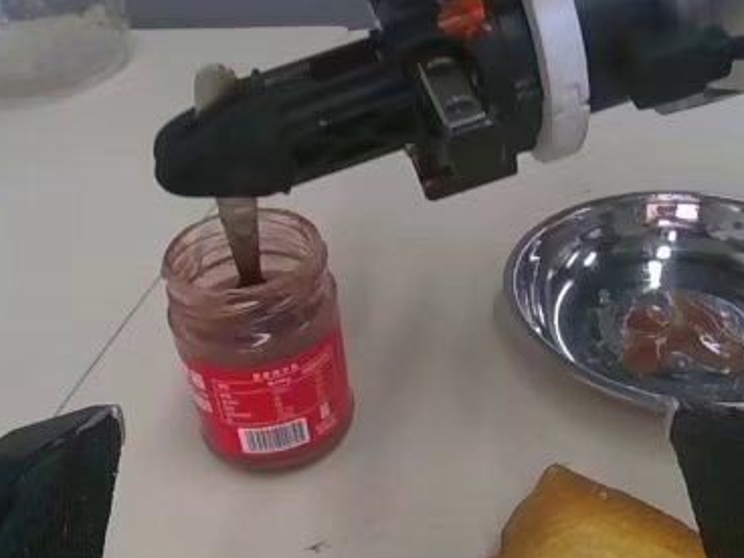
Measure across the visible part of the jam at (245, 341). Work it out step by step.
Physical size ≈ 5.1 cm
Opposite edges: (178, 351), (342, 328)
Size in pixels = √((342 − 178)² + (351 − 328)²) = 166 px
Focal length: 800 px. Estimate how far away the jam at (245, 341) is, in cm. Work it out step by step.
Depth = focal length × physical size ÷ size in pixels = 800 × 5.1 ÷ 166 = 24.6 cm
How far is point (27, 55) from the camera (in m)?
0.523
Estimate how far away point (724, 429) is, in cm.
8.9
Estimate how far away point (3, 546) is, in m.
0.066
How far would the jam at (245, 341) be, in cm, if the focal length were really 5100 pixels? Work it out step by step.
Depth = focal length × physical size ÷ size in pixels = 5100 × 5.1 ÷ 166 = 156.7 cm
